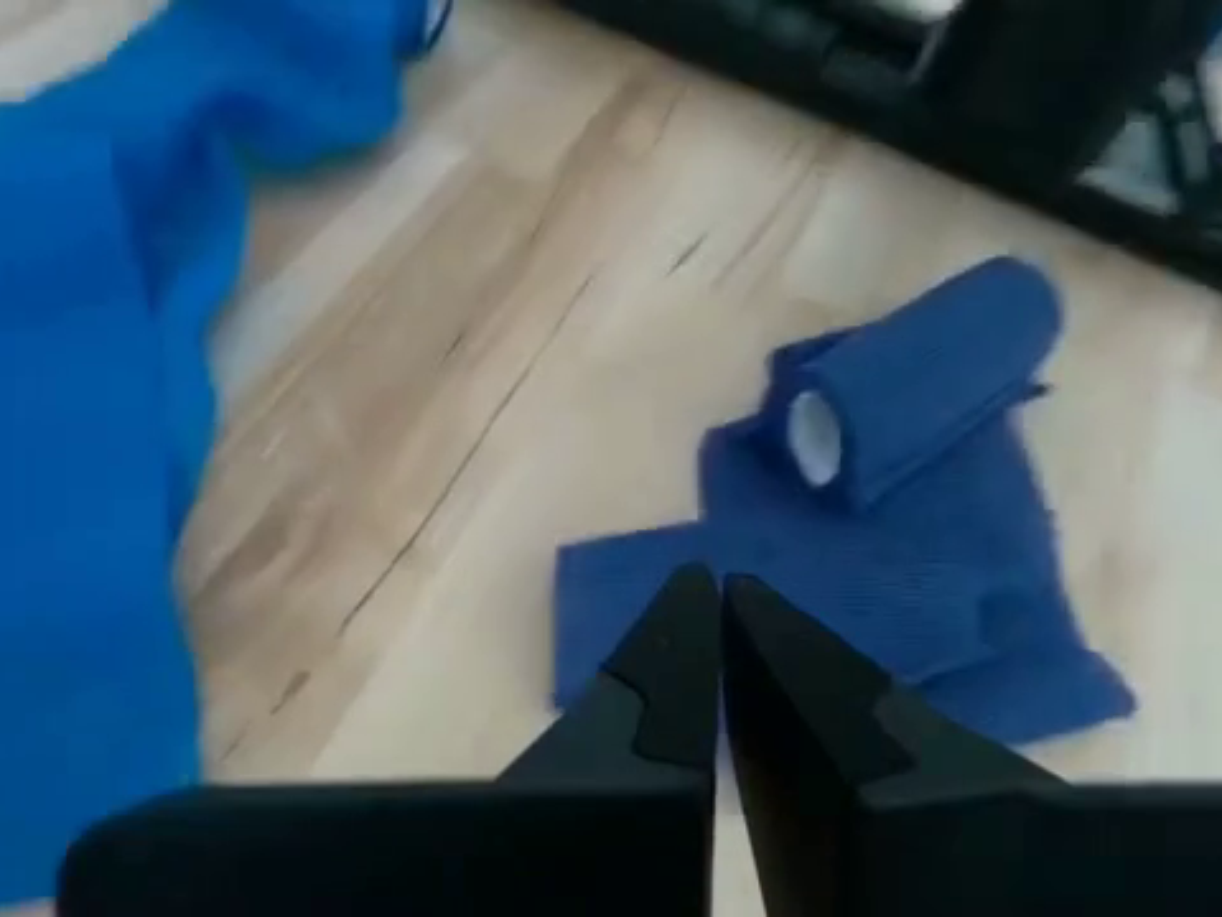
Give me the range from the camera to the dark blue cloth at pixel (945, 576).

About 20.9 cm.

